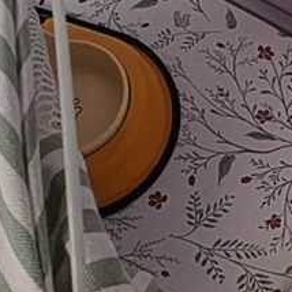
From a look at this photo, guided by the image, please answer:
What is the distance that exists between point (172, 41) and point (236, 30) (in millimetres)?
72

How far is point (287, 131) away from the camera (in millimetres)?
439

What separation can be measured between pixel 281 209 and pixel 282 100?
0.370 feet

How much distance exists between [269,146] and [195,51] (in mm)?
131

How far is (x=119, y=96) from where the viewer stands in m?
0.43

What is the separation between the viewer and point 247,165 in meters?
0.43

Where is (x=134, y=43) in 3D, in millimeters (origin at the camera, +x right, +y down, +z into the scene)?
(-12, -109, 485)

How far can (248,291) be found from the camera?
0.39m

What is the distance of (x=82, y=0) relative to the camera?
20.87 inches

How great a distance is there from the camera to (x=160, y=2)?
517mm

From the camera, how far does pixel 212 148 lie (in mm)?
441

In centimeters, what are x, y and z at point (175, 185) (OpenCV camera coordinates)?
(2.7, 3.6, 43.1)

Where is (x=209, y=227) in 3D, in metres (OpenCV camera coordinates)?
(0.056, 0.073, 0.411)

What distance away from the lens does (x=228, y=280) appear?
39.1cm

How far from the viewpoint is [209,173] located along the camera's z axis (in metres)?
0.43
